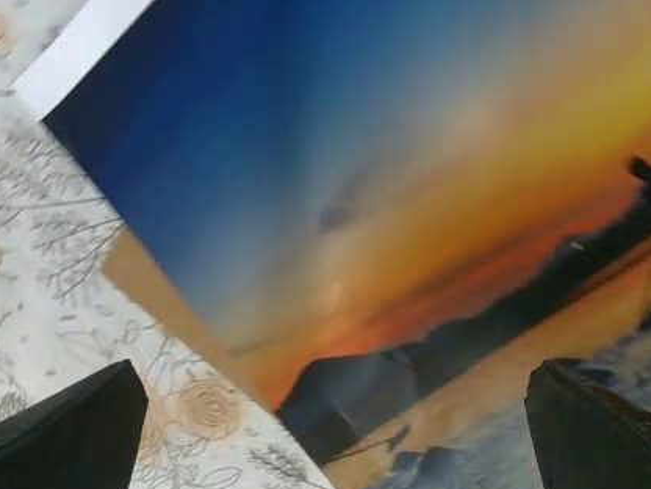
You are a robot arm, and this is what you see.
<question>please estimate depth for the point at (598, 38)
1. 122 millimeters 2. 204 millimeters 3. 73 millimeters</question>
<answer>2</answer>
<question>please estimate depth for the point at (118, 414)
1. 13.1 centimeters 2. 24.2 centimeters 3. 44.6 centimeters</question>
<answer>1</answer>
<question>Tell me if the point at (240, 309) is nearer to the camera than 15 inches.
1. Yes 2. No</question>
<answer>1</answer>
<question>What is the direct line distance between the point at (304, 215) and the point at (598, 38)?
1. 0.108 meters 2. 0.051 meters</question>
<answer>1</answer>
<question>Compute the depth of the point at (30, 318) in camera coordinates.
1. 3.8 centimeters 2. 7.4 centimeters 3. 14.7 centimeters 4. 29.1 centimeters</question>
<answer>4</answer>
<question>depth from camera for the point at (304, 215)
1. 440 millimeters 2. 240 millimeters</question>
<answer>2</answer>
